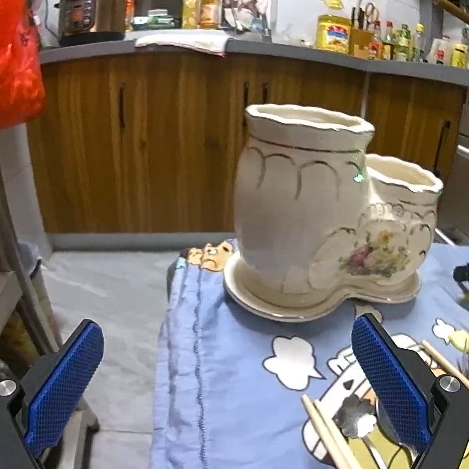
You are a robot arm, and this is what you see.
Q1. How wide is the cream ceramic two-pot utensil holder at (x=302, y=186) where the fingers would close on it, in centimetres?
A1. 8.4 cm.

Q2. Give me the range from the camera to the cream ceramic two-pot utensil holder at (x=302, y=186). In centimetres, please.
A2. 17.0 cm.

